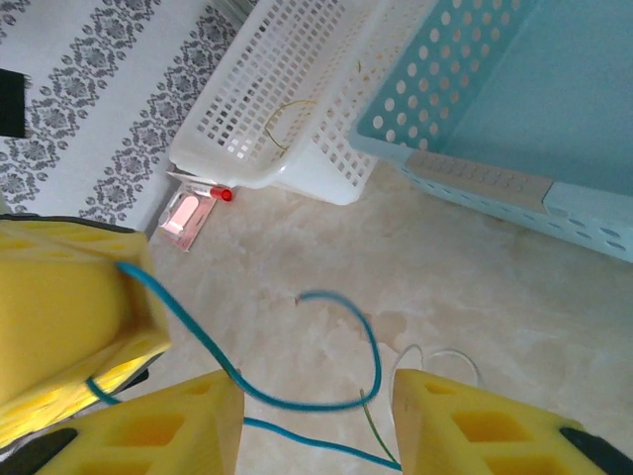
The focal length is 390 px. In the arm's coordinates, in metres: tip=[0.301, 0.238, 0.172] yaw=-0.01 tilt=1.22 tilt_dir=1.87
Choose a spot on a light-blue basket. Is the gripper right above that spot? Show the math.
Light-blue basket: pixel (501, 109)
Where the gripper would land: (529, 462)
Offset right in the picture ≈ 0.059 m, ignoring height (the point only appears left of the landing spot because of the viewpoint)
Offset up in the picture ≈ 0.227 m
Picture right, in the arm's axes = (cos(yaw), sin(yaw)) = (cos(-0.01), sin(-0.01)) = (1.000, -0.010)
Picture up, in the arm's axes = (-sin(yaw), cos(yaw)) = (0.010, 1.000)
Move = offset right · picture right + offset up · picture up = 0.059 · (1.000, -0.010) + 0.227 · (0.010, 1.000) = (0.061, 0.226) m
Target = tip + move = (0.301, 0.238) + (0.061, 0.226) = (0.362, 0.464) m
Distance to move = √(0.061² + 0.226²) = 0.234 m
Lined up (within 0.02 m)? 0.234 ≥ 0.02, so no
